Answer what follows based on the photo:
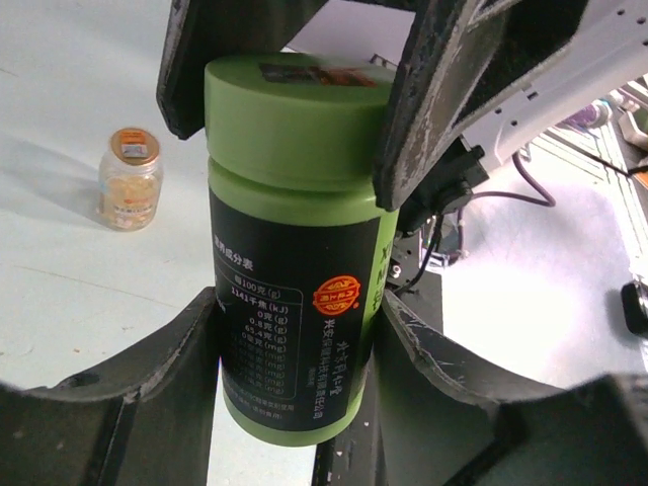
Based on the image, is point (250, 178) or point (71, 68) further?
point (71, 68)

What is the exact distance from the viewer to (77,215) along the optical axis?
0.382m

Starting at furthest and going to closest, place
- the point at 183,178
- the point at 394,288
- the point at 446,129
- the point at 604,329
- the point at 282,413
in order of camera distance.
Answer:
the point at 604,329 → the point at 394,288 → the point at 183,178 → the point at 282,413 → the point at 446,129

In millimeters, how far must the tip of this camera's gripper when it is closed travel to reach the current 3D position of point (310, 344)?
43

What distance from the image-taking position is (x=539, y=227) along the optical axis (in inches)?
26.83

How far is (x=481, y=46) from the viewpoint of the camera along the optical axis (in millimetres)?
97

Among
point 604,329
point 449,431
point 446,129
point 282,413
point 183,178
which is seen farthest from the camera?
point 604,329

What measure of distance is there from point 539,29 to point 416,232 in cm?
41.4

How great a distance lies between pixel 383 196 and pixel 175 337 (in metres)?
0.056

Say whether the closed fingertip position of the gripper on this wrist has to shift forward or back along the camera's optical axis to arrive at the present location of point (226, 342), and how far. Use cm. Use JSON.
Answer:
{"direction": "back", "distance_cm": 3.1}

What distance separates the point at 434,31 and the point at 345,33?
0.679 metres

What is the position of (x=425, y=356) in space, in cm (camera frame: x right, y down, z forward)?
(2.1, 2.4, 9.1)

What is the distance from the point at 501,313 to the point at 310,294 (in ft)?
1.694

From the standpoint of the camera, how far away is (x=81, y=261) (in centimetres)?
36.5

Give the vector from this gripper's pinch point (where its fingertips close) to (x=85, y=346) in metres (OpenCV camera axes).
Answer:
(-0.182, 0.063, 0.187)

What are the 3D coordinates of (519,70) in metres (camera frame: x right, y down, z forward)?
(0.050, -0.044, 0.112)

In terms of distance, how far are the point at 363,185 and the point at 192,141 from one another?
432mm

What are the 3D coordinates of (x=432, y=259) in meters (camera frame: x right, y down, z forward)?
(0.135, 0.021, 0.547)

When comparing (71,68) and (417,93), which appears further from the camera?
(71,68)

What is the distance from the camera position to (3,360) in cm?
30.8

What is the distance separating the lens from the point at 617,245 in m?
0.754

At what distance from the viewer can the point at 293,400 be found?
0.383 feet

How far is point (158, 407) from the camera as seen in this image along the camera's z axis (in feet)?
0.245

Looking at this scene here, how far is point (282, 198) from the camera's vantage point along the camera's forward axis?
0.084m

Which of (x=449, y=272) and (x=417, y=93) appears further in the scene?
(x=449, y=272)

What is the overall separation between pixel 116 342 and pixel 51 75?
0.294 metres

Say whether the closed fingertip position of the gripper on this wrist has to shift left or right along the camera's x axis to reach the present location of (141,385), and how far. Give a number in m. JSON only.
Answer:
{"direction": "left", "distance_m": 0.023}
